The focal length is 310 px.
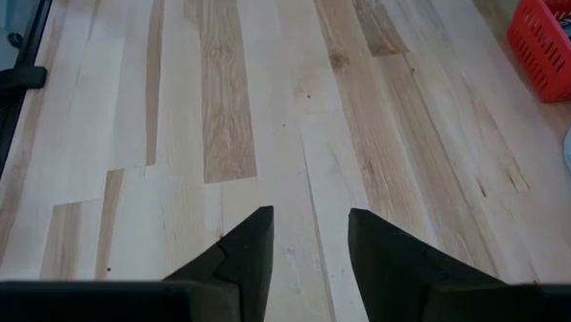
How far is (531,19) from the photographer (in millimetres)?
285

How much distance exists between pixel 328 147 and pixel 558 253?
18.8cm

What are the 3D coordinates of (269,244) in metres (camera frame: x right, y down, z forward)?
(-0.005, 0.023, 0.088)

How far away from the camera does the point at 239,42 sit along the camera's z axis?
13.50 inches

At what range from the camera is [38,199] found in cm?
26.5

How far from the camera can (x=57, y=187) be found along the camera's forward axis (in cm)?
27.0

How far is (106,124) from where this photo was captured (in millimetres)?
299

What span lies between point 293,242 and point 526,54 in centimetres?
28.5

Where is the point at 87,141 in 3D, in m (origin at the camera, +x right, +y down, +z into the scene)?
(-0.188, -0.019, 0.291)

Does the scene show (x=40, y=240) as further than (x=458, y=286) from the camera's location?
Yes

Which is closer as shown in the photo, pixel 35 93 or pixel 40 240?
pixel 40 240

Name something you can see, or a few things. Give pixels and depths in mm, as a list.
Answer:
- wooden table (215,105): 305 mm

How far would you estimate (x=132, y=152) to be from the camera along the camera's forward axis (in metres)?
0.283

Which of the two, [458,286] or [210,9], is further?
[210,9]

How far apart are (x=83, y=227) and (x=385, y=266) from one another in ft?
0.859

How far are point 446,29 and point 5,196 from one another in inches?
18.10

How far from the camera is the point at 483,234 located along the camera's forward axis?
239mm

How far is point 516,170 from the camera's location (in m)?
0.262
